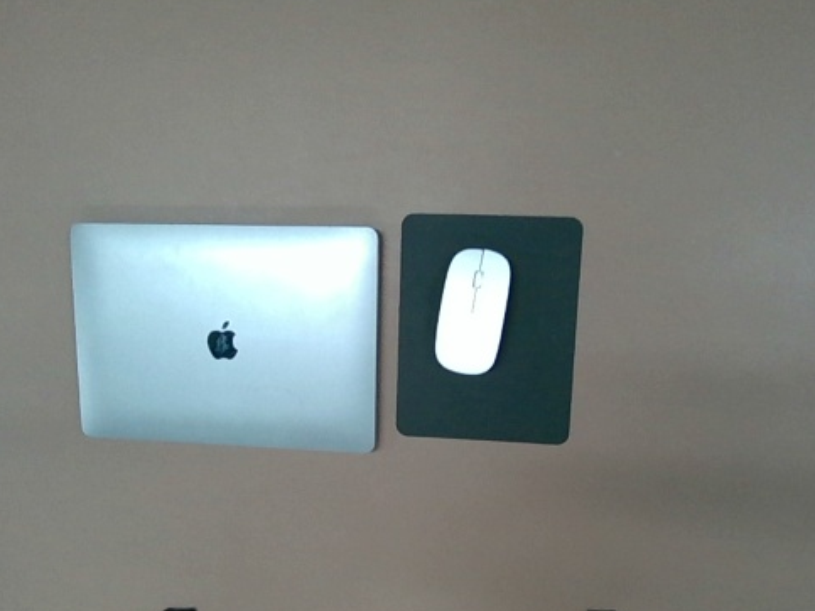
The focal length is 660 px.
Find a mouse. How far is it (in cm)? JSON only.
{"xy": [478, 279], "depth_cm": 59.1}
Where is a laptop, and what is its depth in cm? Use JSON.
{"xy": [226, 335], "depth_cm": 62.9}
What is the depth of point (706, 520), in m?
0.616
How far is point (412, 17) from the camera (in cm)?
57.4
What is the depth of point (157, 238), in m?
0.623
